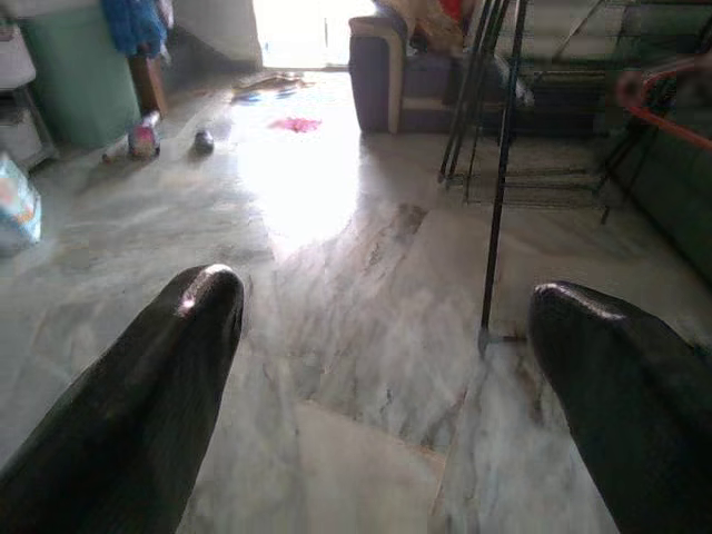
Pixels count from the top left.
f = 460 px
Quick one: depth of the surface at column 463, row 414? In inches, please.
36.5 inches
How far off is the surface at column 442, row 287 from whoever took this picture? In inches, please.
48.1 inches
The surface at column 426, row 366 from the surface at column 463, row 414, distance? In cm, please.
13.5 centimeters
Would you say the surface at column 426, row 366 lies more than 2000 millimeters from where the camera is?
Nope
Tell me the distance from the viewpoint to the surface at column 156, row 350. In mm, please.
67 millimeters
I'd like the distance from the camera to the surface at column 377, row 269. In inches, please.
50.4 inches
